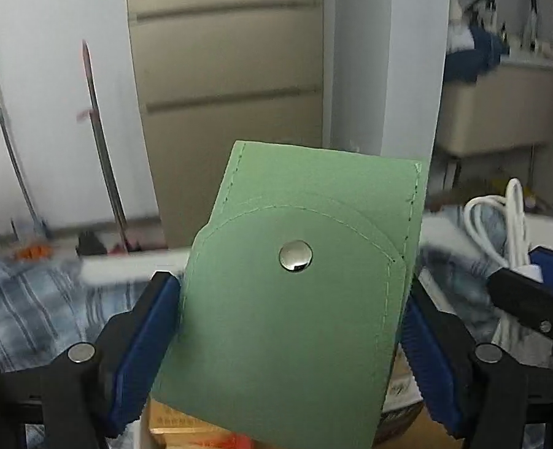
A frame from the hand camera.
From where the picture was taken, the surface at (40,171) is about 143.5 cm away.
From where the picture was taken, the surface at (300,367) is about 9.8 cm away.
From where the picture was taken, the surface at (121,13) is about 117.8 cm away.
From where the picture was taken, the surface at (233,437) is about 22.3 cm away.
